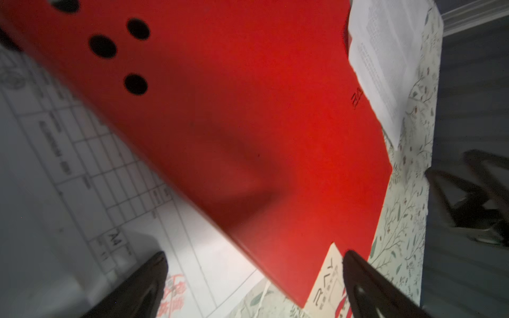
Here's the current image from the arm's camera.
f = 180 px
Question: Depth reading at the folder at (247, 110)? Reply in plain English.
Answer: Depth: 0.110 metres.

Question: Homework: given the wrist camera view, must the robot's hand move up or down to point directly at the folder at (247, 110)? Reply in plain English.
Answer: Nudge it up.

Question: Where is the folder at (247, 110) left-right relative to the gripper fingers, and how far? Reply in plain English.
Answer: Estimate: 0.003 metres left.

